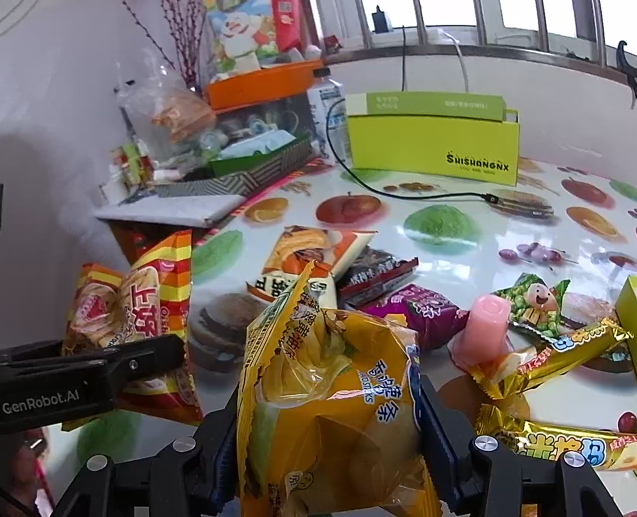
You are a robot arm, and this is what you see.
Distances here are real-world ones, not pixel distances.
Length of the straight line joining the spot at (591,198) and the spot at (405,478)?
approximately 48.4 cm

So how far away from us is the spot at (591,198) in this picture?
approximately 33.2 cm

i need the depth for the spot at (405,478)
approximately 8.1 cm

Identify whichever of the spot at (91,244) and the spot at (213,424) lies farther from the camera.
the spot at (91,244)

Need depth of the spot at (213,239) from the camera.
approximately 40.0 cm

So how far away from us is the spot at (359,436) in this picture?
approximately 7.9 cm

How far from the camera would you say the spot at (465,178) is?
approximately 42.5 cm

